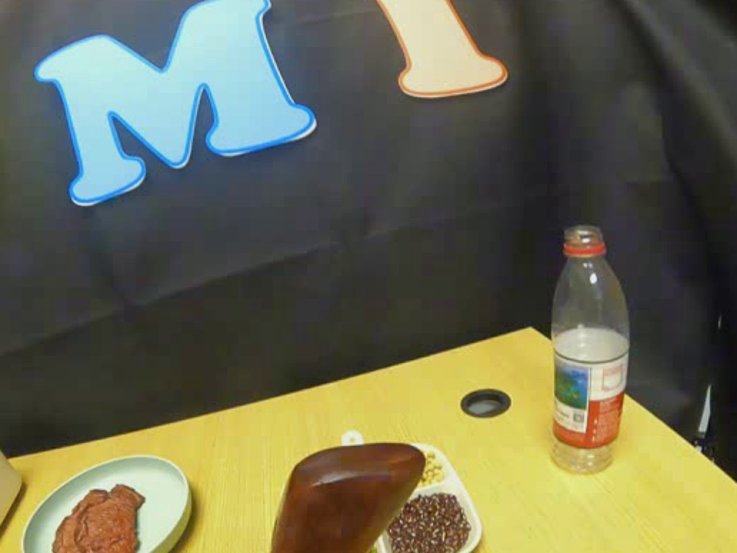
From the viewpoint of this photo, the surface at (496, 523) is 28.6 cm away.
The distance from the surface at (344, 100) to the wooden spoon at (327, 527) is 59.3 cm.
distance from the surface at (332, 329) to the surface at (654, 255) is roughly 48.7 cm
